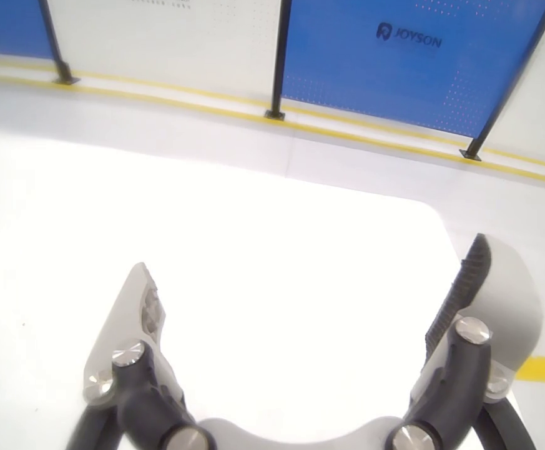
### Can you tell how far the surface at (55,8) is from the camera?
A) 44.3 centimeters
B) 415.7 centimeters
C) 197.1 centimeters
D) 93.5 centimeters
C

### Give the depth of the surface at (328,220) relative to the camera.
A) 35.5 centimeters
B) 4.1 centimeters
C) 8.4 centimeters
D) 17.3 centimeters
A

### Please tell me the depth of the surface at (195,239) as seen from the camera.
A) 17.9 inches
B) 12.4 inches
B

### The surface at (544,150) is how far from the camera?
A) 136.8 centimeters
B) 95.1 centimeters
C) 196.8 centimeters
C

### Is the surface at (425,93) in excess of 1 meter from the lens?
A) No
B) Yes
B

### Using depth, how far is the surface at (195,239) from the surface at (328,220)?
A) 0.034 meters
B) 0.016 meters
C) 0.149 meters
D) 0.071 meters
C

